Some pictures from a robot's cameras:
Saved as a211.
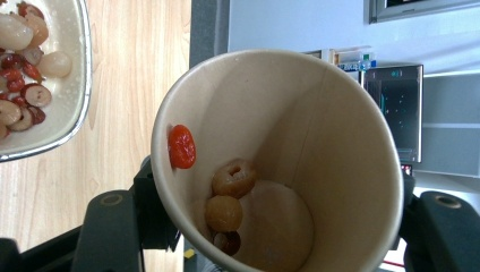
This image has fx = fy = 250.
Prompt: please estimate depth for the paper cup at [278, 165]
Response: About 146 millimeters.

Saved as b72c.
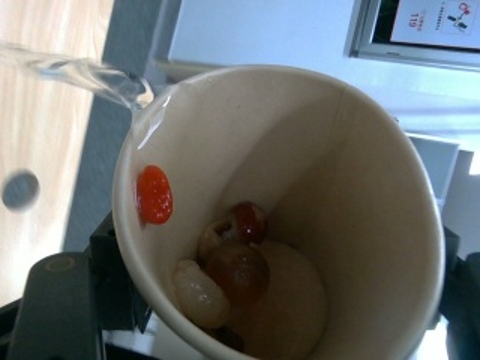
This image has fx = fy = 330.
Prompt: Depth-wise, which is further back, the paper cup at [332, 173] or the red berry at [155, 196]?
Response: The paper cup.

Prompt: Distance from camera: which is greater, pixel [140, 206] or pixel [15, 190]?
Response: Pixel [15, 190].

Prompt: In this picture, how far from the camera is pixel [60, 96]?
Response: About 409 millimeters.

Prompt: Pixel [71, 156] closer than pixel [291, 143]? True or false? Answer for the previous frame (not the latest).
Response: False.

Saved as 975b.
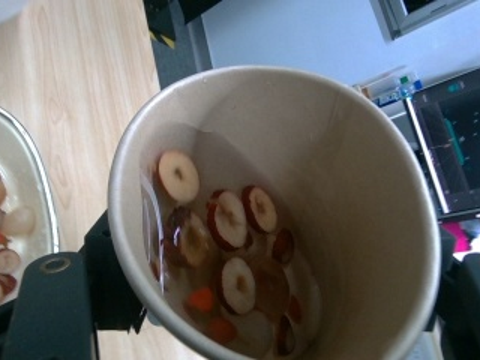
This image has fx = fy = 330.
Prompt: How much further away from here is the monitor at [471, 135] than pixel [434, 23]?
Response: About 274 millimeters.

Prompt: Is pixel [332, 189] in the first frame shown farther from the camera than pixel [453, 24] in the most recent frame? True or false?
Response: False.

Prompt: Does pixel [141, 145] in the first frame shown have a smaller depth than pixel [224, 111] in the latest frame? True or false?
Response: False.

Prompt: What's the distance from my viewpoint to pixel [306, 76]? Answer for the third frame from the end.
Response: About 99 millimeters.

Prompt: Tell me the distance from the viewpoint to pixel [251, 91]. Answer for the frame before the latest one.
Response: About 101 millimeters.

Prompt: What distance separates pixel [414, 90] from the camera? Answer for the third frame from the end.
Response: About 1454 millimeters.

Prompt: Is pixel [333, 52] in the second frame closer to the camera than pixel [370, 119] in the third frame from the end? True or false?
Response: False.

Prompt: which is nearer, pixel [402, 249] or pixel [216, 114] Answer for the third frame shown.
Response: Pixel [402, 249].

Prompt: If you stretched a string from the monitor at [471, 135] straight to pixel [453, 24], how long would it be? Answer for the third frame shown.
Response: About 535 millimeters.

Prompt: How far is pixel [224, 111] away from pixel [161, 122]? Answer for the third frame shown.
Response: About 24 millimeters.

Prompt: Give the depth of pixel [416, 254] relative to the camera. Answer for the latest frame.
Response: About 74 millimeters.

